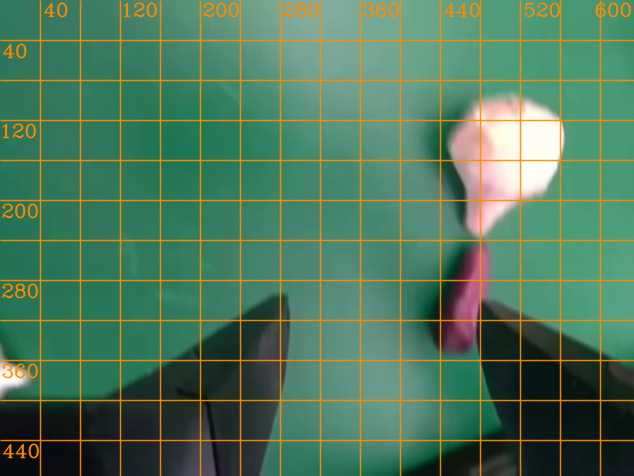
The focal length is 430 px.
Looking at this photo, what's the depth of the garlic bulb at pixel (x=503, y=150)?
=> 0.158 m.
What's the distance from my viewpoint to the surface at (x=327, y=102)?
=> 0.180 m.
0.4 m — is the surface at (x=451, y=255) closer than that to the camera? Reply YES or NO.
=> YES.
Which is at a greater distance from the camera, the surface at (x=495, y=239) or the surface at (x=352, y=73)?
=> The surface at (x=495, y=239).
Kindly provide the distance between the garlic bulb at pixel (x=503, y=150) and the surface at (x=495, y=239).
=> 0.071 m.
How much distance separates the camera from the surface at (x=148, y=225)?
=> 0.184 m.
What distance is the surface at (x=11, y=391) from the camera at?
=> 0.197 m.
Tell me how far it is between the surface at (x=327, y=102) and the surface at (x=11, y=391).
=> 0.187 m.
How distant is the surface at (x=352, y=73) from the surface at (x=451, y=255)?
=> 0.101 m.
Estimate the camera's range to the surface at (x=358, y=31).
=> 0.173 m.
